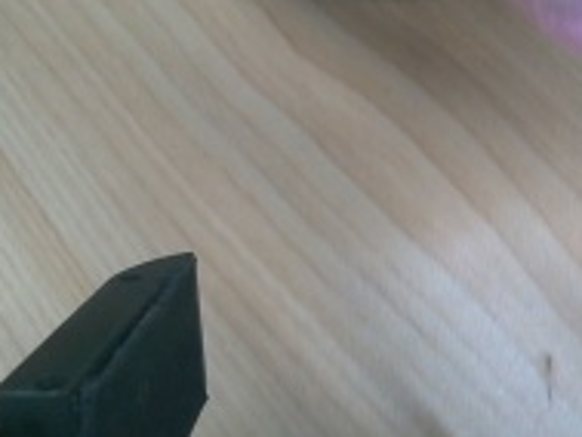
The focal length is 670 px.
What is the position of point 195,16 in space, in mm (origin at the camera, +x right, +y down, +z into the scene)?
(-22, -49, 170)

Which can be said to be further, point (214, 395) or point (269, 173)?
point (269, 173)

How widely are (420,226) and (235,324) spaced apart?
0.05 meters

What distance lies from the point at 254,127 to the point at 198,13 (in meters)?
0.03

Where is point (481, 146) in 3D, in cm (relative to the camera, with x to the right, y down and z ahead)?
(4.7, -1.8, 16.2)

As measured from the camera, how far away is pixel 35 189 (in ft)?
0.48

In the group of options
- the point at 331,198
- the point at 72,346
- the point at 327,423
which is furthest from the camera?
the point at 331,198

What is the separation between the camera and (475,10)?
181 mm

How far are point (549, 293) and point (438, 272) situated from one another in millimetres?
27

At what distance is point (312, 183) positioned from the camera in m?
0.15

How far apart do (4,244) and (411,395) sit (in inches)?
3.41

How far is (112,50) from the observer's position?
0.16 m

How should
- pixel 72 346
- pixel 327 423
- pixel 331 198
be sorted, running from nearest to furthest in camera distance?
pixel 72 346
pixel 327 423
pixel 331 198

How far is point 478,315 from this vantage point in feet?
0.47

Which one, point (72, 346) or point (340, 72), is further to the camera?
point (340, 72)

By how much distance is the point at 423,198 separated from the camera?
0.15 m

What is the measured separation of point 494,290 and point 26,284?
97 millimetres

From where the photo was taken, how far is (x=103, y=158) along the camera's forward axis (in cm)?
15.1

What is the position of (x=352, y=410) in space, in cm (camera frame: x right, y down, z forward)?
(1.3, 3.9, 13.2)

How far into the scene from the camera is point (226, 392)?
13.2 centimetres

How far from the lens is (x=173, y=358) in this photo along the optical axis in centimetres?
8.6

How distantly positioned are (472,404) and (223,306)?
2.18 inches

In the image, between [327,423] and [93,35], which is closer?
[327,423]
